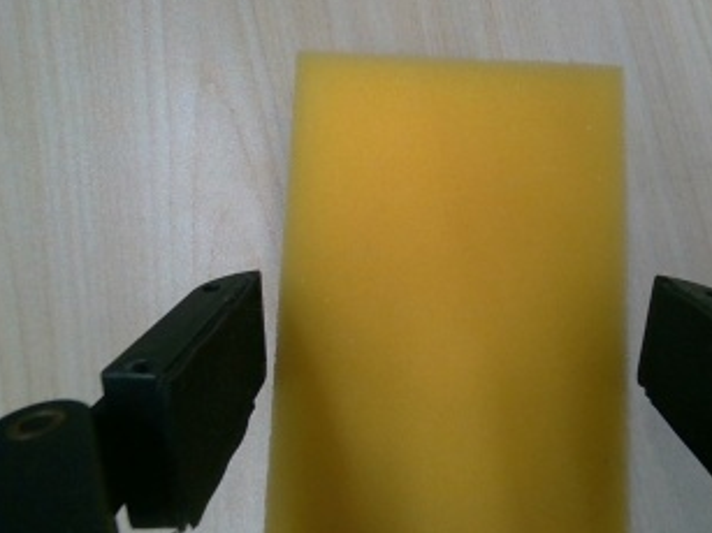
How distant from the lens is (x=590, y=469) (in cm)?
7.9

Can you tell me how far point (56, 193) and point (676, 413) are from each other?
156 mm

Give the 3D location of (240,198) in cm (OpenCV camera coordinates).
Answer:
(-3.1, -1.9, 14.0)

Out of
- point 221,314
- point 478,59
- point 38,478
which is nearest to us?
point 38,478

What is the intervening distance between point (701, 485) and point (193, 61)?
17.7 cm

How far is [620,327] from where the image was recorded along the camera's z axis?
8.1 centimetres

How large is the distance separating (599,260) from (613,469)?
0.034 m

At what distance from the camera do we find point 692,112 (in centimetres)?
13.1

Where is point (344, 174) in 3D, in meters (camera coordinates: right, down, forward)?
(-0.002, -0.016, 0.086)

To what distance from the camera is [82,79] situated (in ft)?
0.484

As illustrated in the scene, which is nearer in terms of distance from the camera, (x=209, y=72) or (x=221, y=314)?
(x=221, y=314)

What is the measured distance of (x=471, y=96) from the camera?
86mm

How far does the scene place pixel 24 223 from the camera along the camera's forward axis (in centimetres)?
14.4

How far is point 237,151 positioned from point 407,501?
100mm

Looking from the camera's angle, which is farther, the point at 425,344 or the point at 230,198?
the point at 230,198

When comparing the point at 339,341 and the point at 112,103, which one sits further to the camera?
the point at 112,103

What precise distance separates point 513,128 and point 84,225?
116 mm

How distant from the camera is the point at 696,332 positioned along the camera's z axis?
7.2 centimetres

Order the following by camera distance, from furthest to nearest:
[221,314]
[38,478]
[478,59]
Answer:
[478,59] > [221,314] > [38,478]

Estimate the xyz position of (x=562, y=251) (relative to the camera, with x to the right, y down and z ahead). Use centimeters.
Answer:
(3.5, -0.3, 8.2)

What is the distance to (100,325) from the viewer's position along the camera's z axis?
0.457ft

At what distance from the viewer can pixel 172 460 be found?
0.065 metres

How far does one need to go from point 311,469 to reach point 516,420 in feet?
0.112
